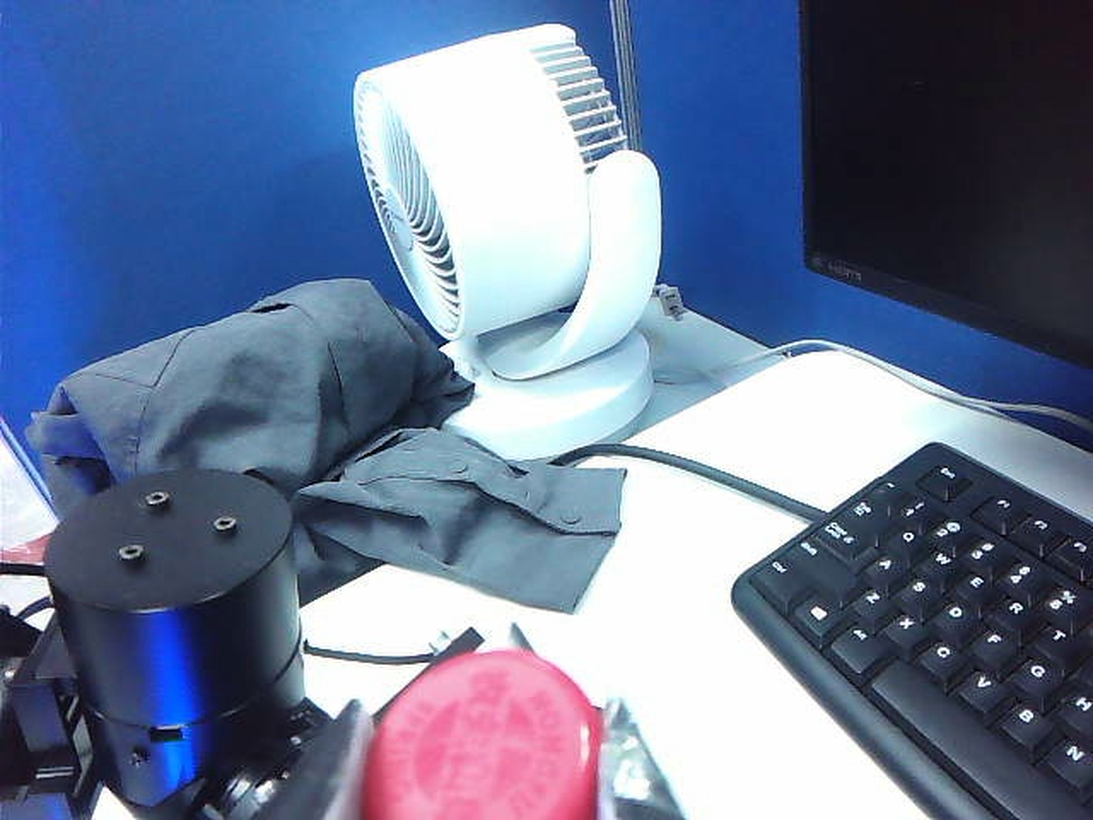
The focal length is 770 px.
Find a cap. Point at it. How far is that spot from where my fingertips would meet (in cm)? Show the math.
Where the fingertips would meet: pixel (483, 710), depth ≈ 9.6 cm
Cap: pixel (482, 740), depth ≈ 9.1 cm
Forward = object depth - fingertip depth = 9.1 - 9.6 = -0.5 cm
Right of the fingertips ≈ 0.0 cm
Down from the fingertips ≈ 0.2 cm
Straight-line distance = √(forward² + right² + down²) = √((-0.5)² + 0.0² + 0.2²) = 0.5 cm
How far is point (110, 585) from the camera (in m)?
0.190
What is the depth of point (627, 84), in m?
0.722
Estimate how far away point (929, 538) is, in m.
0.374
